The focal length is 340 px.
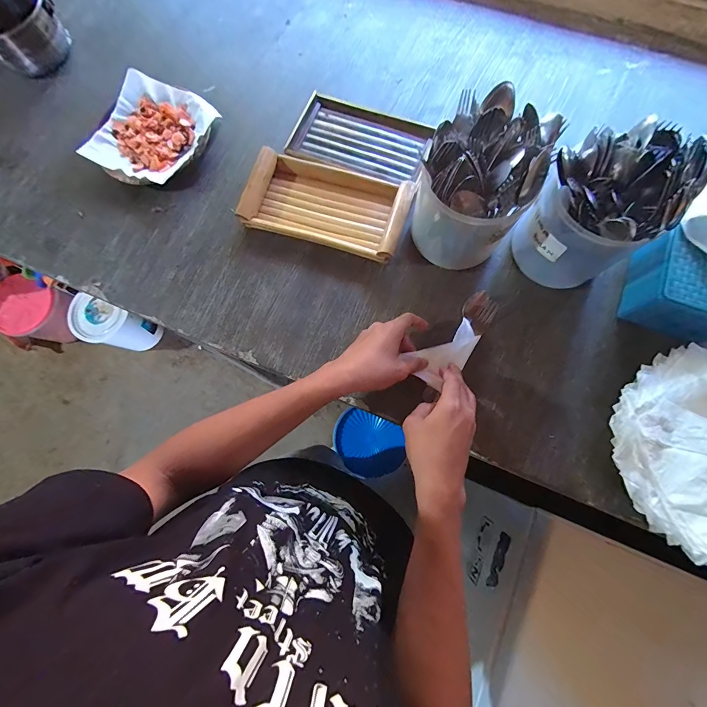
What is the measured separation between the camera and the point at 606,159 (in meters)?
0.374

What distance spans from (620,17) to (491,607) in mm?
1056

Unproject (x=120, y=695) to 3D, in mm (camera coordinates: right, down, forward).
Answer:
(-109, 160, 159)

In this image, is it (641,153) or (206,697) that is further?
(641,153)

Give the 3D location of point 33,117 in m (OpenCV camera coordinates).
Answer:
(-0.607, -0.446, 0.646)

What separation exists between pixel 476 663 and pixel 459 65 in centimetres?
100.5

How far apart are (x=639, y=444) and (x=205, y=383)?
57.17 inches

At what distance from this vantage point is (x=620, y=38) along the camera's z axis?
24.35 inches

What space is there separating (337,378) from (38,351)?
71.15 inches

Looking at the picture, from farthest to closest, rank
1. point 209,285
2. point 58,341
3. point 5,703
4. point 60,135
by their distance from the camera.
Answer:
1. point 58,341
2. point 60,135
3. point 209,285
4. point 5,703

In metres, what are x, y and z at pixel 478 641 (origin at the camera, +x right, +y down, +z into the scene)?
(0.213, 0.490, 0.580)

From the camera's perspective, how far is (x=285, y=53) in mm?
622

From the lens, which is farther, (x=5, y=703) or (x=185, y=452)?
(x=185, y=452)

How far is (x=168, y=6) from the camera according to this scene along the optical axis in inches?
25.90

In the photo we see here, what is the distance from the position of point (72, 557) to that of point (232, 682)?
0.125m

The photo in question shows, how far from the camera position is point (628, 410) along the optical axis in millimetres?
416

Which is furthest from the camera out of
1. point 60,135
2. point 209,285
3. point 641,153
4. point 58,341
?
point 58,341

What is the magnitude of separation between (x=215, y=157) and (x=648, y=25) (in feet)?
2.559

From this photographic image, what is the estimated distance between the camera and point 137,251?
0.553m

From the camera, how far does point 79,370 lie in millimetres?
1683

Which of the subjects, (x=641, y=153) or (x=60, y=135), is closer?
(x=641, y=153)

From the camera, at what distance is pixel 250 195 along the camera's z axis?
52.5 cm

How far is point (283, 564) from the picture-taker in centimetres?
29.9
